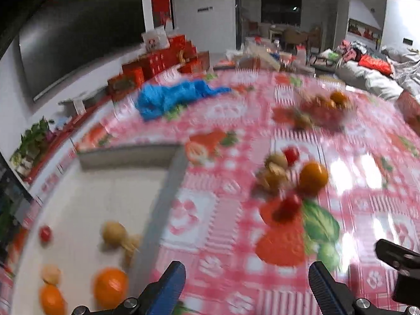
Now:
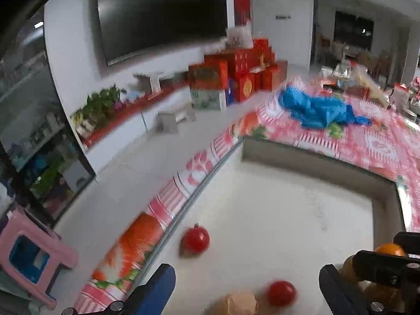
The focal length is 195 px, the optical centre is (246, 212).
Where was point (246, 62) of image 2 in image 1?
[163, 63]
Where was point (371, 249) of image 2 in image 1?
[148, 217]
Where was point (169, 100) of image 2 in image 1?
[94, 118]
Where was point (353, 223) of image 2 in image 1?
[138, 197]
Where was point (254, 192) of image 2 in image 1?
[81, 194]
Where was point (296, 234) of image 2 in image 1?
[93, 218]
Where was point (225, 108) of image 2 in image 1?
hidden
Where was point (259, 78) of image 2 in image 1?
hidden
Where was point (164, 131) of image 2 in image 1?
hidden
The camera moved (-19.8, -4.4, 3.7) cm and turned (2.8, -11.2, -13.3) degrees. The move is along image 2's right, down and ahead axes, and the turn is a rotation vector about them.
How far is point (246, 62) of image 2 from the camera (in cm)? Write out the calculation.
Match in image 1: (163, 63)
Lens distortion: too large to triangulate
Estimated depth ≈ 164.8 cm
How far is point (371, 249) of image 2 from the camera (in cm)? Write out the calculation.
Match in image 1: (148, 217)
Lens distortion: too large to triangulate
Estimated depth ≈ 17.1 cm
